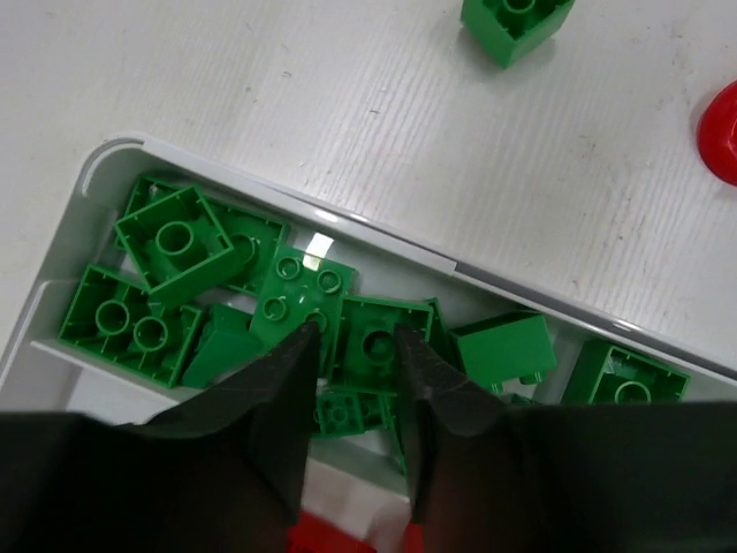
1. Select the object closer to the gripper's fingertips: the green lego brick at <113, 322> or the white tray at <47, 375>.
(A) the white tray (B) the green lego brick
(B)
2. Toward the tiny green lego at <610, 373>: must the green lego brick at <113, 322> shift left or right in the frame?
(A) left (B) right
(B)
